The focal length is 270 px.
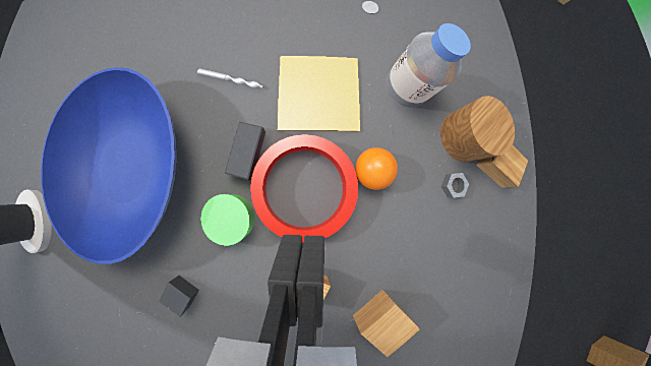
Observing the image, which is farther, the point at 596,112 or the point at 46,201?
the point at 596,112

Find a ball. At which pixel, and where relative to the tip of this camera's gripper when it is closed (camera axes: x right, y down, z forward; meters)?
(376, 168), offset (0.055, -0.049, 0.104)

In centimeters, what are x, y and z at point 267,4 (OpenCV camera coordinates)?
(-7.0, -21.3, 27.1)

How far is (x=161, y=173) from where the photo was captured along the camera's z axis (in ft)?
0.804

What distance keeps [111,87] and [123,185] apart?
110 millimetres

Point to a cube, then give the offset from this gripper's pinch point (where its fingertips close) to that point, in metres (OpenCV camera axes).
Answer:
(385,323), offset (0.066, 0.096, 0.096)

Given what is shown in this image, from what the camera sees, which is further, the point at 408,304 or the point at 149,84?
the point at 408,304

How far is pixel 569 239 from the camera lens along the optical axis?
104.6 cm

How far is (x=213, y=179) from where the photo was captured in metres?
0.259

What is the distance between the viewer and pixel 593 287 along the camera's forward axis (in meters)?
1.070

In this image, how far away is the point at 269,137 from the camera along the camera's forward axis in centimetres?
26.6

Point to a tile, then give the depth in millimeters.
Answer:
[318, 94], 268 millimeters

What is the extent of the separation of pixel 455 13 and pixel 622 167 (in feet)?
7.157

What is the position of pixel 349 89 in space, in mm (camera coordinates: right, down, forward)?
(25, -97, 271)

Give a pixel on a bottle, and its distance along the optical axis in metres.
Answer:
(427, 65), 0.199 metres

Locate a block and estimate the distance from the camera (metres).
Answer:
[245,150], 0.239 metres

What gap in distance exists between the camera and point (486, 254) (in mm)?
283

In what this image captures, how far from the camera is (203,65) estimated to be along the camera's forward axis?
26.2cm

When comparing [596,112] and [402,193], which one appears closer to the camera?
[402,193]

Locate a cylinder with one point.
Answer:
(227, 219)

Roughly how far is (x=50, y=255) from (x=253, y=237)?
0.320 meters

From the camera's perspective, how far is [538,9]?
1.100m

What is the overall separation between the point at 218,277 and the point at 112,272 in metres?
0.144
